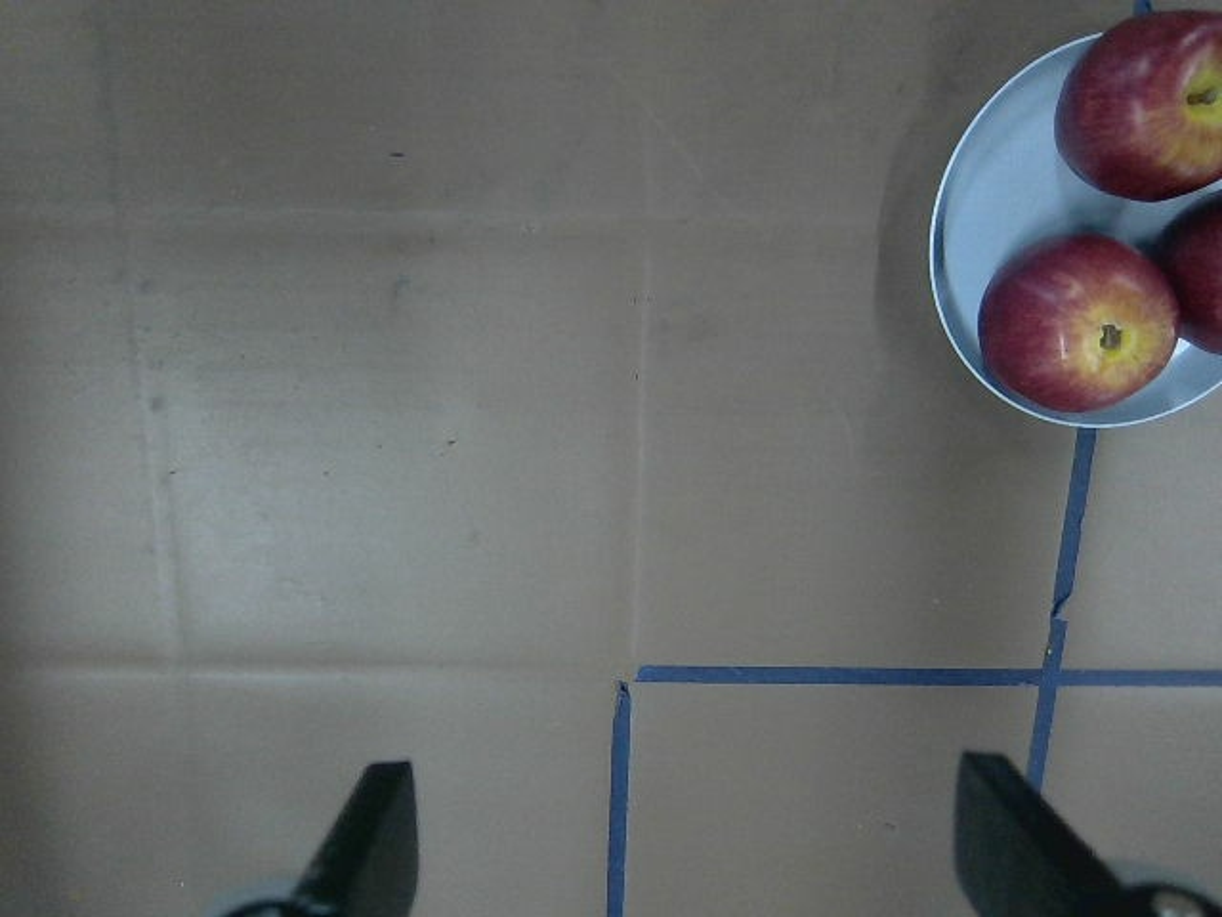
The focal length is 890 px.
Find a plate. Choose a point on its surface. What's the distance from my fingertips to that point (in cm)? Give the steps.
Where the fingertips would meet: at (680, 780), depth ≈ 16.0 cm
Plate: at (976, 211), depth ≈ 42.4 cm
Ahead = object depth − fingertip depth = 42.4 − 16.0 = 26.4 cm
Right of the fingertips ≈ 16.2 cm
Down from the fingertips ≈ -17.8 cm
Distance = √(ahead² + right² + down²) = √(26.4² + 16.2² + (-17.8)²) = 35.7 cm
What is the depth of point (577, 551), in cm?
46.8
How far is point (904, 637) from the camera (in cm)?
48.3
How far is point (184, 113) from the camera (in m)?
0.414
